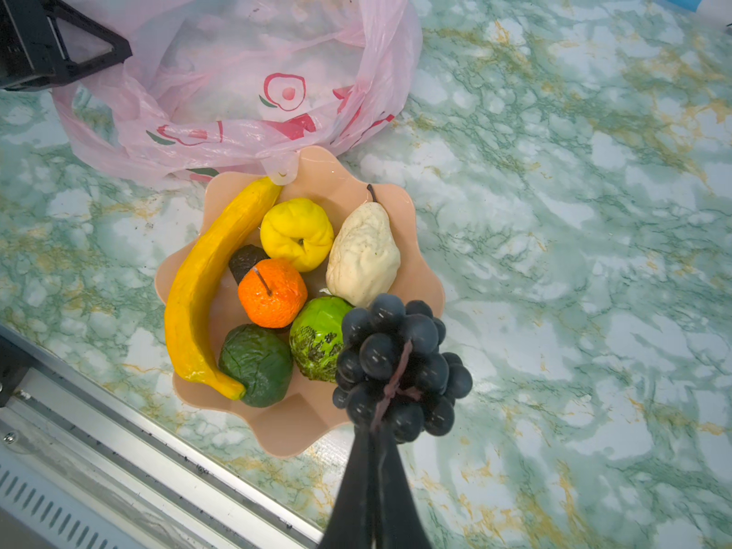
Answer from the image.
Of the banana at <195, 294> and pixel <326, 103>, the one with the larger depth is pixel <326, 103>.
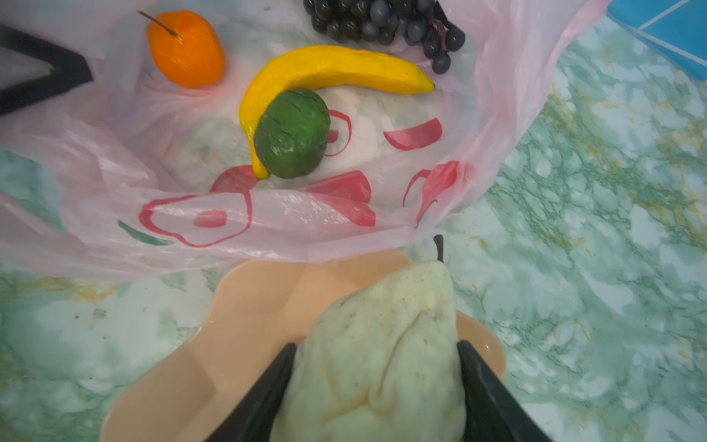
Of the pale pear at <382, 367> and the peach scalloped bowl at <249, 306>, the one with the larger depth is the peach scalloped bowl.
